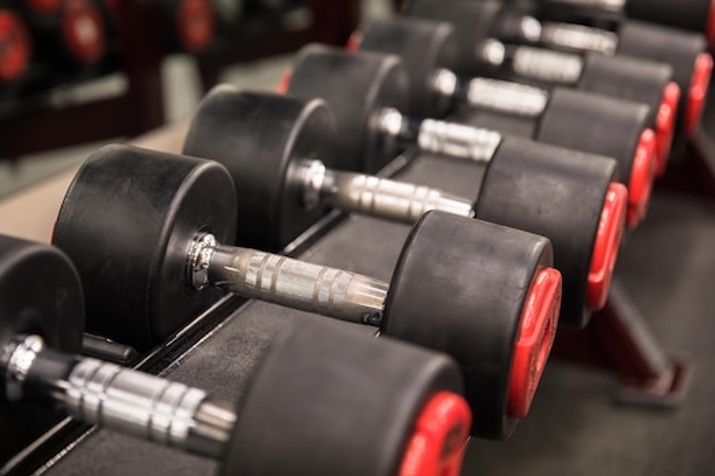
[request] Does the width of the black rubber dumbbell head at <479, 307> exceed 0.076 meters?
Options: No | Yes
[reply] Yes
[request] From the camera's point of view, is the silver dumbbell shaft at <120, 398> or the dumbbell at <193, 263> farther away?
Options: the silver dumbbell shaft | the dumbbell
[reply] the dumbbell
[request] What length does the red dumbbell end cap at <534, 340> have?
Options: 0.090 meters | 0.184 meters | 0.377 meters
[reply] 0.090 meters
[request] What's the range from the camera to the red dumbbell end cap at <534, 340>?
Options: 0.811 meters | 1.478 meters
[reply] 0.811 meters
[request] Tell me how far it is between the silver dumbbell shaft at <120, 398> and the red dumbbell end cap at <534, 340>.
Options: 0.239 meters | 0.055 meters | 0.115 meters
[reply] 0.239 meters
